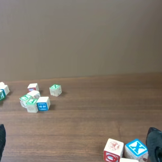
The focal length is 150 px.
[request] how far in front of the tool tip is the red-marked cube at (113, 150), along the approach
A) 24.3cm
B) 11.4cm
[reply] B
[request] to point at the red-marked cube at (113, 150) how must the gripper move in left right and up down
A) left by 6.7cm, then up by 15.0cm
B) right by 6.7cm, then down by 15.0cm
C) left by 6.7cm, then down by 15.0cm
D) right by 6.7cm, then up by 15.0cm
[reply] B
